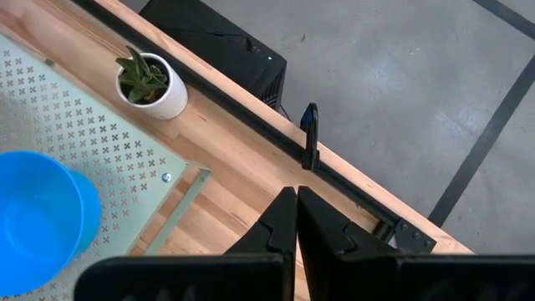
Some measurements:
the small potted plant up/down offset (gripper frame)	0.6 inches up.
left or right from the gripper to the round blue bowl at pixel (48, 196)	Left.
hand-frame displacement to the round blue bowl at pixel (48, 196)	9.3 inches to the left, 3.2 inches down, 5.6 inches forward.
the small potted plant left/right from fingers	6.8 inches to the left.
